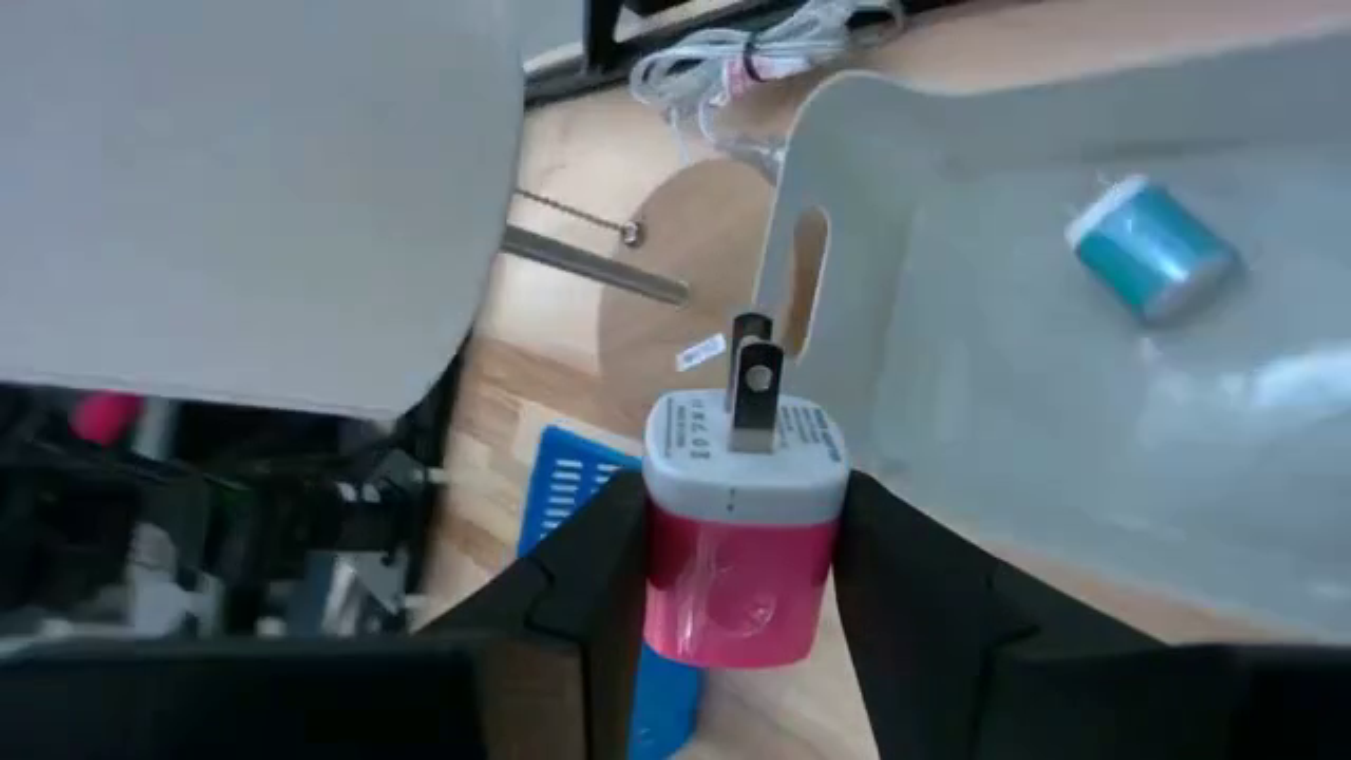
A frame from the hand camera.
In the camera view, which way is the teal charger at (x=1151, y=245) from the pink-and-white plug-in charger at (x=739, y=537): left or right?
right
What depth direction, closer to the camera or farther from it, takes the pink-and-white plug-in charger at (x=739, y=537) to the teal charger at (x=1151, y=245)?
farther
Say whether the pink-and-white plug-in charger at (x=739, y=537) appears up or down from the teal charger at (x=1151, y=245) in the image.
down
